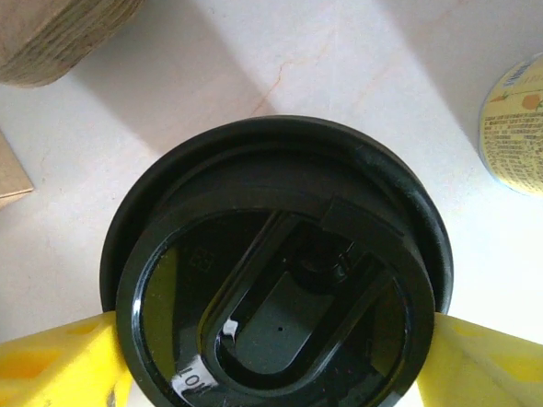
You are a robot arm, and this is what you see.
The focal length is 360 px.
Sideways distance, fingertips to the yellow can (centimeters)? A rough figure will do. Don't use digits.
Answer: Ten centimetres right.
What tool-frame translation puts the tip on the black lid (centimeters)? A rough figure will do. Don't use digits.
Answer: Zero centimetres right / two centimetres up / zero centimetres back.
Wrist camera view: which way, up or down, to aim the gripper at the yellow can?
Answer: Up.
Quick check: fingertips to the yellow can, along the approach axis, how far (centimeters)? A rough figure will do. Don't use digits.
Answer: Eight centimetres.
